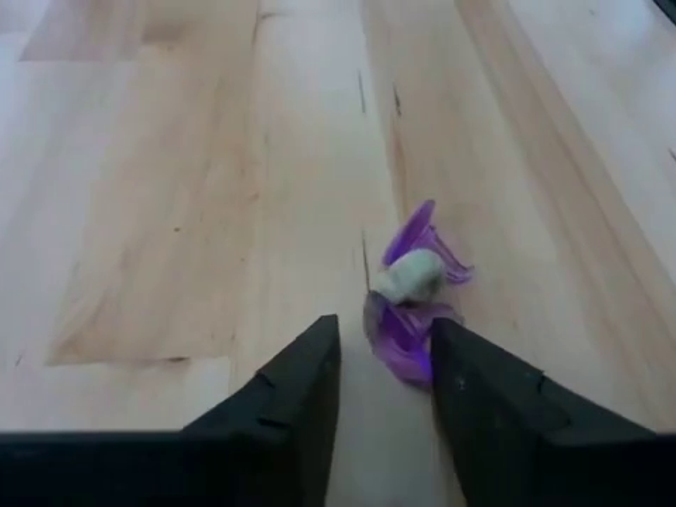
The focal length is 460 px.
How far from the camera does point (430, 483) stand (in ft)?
0.31

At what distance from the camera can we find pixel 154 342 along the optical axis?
4.33 inches

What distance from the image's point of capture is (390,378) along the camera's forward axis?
10.6 centimetres

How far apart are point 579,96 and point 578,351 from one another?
0.349 feet

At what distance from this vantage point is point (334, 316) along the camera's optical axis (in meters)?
0.10

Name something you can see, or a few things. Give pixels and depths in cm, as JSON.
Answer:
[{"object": "pale wooden tabletop", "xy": [144, 211], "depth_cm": 13.3}, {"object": "purple trinket", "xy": [406, 309], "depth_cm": 11.4}]

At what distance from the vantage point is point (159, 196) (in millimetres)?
136

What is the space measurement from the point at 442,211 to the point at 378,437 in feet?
0.22

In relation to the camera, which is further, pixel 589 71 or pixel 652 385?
pixel 589 71

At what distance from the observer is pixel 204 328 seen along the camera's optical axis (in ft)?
0.37

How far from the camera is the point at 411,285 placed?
112mm

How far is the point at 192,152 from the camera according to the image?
147 mm

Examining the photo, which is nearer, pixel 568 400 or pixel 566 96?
pixel 568 400

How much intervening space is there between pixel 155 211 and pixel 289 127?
5.2 centimetres

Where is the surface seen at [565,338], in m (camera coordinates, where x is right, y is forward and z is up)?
(0.057, 0.113, -0.021)

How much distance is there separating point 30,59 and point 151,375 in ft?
0.47

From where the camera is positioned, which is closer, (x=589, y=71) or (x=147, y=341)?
(x=147, y=341)

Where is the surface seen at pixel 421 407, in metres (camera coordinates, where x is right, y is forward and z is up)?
(0.019, 0.103, -0.035)
